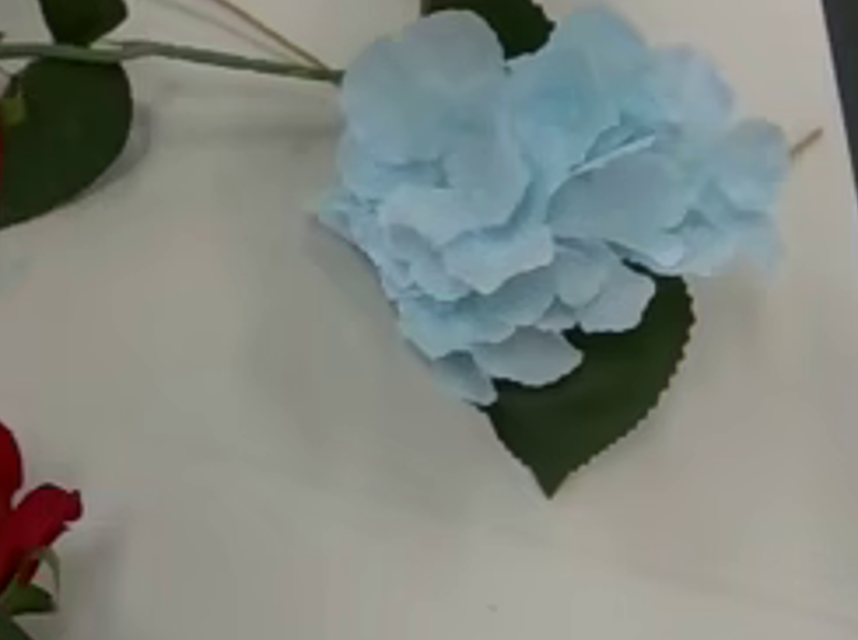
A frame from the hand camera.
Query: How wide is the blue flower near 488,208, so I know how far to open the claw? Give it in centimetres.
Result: 13 cm
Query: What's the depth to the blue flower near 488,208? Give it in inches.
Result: 18 in
